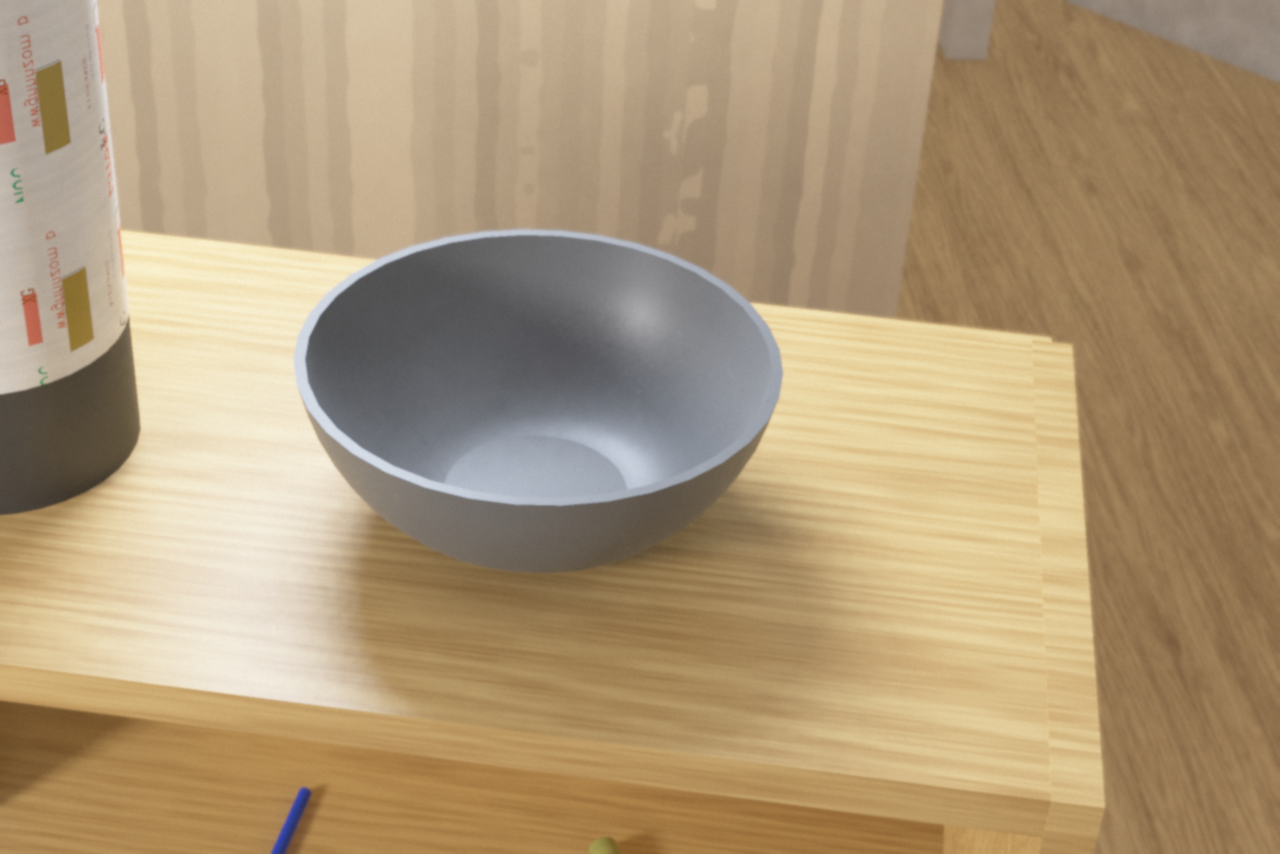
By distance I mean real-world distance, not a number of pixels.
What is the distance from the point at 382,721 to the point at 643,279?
160mm

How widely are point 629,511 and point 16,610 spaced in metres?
0.162

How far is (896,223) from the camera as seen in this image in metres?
1.263

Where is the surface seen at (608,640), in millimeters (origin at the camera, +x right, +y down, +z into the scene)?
(-8, 55, 544)

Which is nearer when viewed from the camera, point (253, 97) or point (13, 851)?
point (13, 851)

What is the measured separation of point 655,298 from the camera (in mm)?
609

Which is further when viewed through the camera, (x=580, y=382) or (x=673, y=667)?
(x=580, y=382)

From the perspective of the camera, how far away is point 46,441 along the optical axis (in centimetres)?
56.4

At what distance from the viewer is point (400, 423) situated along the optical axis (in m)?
0.595

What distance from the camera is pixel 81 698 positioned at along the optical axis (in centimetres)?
52.8

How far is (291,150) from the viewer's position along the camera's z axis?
3.941 ft

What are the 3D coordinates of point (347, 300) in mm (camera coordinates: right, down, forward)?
(-81, -35, 583)

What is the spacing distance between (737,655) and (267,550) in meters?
0.131

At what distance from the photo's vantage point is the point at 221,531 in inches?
22.50

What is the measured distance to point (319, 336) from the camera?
0.569m

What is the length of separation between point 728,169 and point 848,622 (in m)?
0.706

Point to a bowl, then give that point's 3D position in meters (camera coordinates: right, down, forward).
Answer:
[537,394], at (-0.030, -0.010, 0.616)

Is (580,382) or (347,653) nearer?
(347,653)
